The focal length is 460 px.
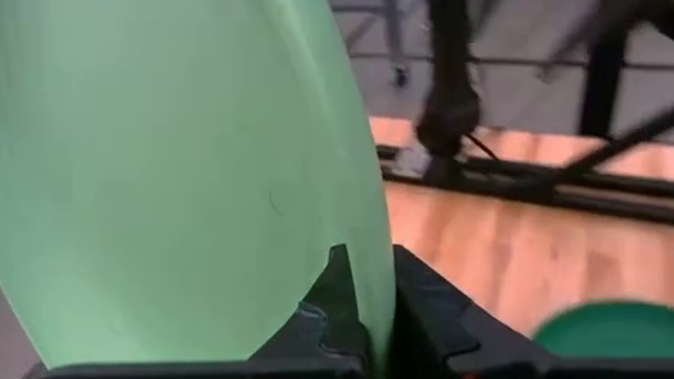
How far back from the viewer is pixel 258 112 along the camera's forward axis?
12.4cm

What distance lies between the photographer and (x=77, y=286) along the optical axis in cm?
18.9

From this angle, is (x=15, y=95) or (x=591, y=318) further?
(x=591, y=318)

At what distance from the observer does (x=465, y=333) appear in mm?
66

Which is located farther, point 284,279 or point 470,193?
point 470,193

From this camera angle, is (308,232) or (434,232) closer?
(308,232)

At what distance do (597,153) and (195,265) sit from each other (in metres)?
0.631

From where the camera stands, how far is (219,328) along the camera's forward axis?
0.553 ft

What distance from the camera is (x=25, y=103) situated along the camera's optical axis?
0.176 m

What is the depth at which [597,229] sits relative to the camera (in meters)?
0.653

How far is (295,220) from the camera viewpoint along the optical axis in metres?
0.133

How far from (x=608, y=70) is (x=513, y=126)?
115.2 cm

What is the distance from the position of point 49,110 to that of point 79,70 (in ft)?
0.087

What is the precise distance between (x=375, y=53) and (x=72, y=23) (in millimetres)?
2996

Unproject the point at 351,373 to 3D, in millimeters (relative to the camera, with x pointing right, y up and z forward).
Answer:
(1, -15, 37)

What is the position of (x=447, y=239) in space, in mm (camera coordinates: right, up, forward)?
(161, -74, 684)

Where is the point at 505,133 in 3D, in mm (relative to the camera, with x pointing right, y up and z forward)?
(309, 102, 854)

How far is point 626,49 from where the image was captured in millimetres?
1002

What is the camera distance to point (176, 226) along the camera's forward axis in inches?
6.47

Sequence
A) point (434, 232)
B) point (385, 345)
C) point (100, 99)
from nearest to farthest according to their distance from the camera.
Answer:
point (385, 345) < point (100, 99) < point (434, 232)

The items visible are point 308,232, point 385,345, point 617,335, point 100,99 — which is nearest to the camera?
point 385,345

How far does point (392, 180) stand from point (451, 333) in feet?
2.427

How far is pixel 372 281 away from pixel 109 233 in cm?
14.1
